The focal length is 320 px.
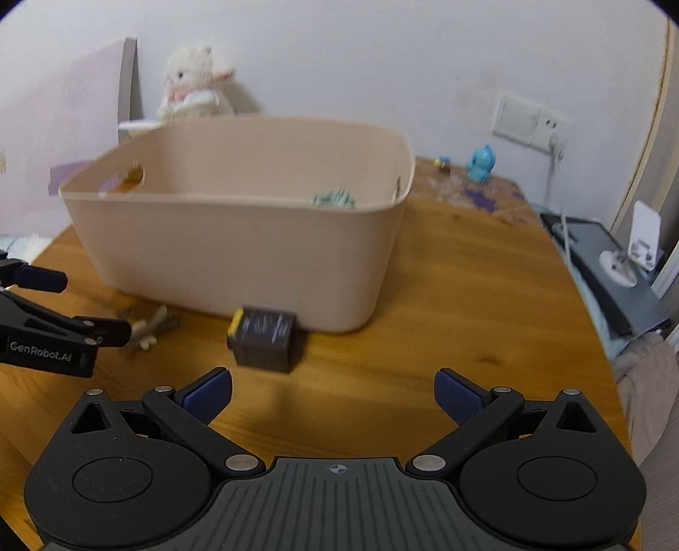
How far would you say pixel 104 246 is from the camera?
199 mm

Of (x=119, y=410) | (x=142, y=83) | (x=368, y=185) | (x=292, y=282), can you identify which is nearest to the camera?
(x=119, y=410)

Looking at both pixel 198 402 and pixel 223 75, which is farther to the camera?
pixel 223 75

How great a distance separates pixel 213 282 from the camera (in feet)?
0.676

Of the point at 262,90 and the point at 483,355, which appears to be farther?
the point at 262,90

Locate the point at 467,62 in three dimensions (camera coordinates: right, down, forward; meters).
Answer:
(0.233, -0.426, 0.422)

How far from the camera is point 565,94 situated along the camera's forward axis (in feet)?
1.322

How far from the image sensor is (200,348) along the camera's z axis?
227 millimetres

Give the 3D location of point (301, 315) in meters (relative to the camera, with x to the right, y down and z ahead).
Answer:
(-0.026, 0.013, 0.222)

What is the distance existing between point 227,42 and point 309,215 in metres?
0.585

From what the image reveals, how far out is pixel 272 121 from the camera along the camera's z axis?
0.997 ft

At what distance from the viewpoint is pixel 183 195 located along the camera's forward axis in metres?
0.369

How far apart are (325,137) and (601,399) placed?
1.262ft

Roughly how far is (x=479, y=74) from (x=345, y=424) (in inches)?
23.73

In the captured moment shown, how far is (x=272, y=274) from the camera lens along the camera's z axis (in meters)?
0.192

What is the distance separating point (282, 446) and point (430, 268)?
0.225 metres

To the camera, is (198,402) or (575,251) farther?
(575,251)

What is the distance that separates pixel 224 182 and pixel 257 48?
35.2 centimetres

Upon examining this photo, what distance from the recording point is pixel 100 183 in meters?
0.236

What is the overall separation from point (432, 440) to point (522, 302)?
0.614 feet

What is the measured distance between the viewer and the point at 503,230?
15.58 inches

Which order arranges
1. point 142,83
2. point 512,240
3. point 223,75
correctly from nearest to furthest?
1. point 512,240
2. point 223,75
3. point 142,83

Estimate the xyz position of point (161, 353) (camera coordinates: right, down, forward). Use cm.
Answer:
(-14.0, 4.5, 21.9)
